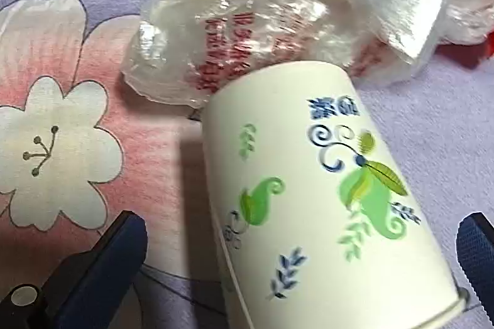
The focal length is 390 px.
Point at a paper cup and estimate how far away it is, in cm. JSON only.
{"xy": [333, 268], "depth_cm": 8.2}
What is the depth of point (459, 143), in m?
0.178
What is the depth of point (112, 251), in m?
0.086
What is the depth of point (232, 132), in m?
0.106
